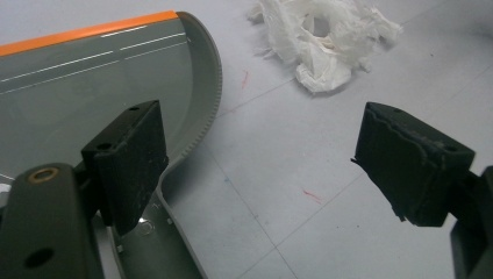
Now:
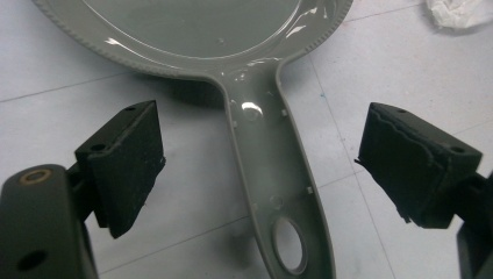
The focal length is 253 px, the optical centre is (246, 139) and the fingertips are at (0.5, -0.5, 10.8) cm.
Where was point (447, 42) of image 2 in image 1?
[324, 103]
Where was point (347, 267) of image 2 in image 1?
out of view
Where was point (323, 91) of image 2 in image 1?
[227, 175]
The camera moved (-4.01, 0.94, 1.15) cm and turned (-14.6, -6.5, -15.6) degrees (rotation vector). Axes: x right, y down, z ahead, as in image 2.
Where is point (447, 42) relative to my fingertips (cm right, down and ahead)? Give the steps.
In image 1: (324, 103)
Lens distortion: small
Corrected for the turn = (324, 103) rotated by (14.6, 6.5, 15.6) degrees = (380, 60)
Parallax in x = 380 - 447 = -67 px
Pixels from centre = 380 - 246 = 134 px
Depth = (focal length * move right - pixels from centre * move ahead) / parallax = (253 * (-4.01) - 134 * 1.15) / (-67) = (-1014.53 - 154.1) / (-67) = -1168.63 / (-67) = 17.4 cm
Right of the camera: about 14.0 cm
Down from the camera: about -6.7 cm
Offset = (right, down, depth) - fingertips = (14.0, -6.7, 17.4) - (0.5, -0.5, 10.8) = (13.5, -6.2, 6.6) cm
If I closed now, would that point be between the fingertips? no
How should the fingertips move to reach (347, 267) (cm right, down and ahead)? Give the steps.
In image 1: out of view, so can't triangulate
Depth by eye: about 13.4 cm
Right of the camera = (x - centre x) * depth / focal length = (347 - 246) * 13.4 / 253 = 5.3 cm
Down from the camera = (y - centre y) * depth / focal length = (267 - 139) * 13.4 / 253 = 6.8 cm
Offset = (right, down, depth) - fingertips = (5.3, 6.8, 13.4) - (0.5, -0.5, 10.8) = (4.8, 7.3, 2.6) cm
If I closed now, would that point be between the fingertips? no
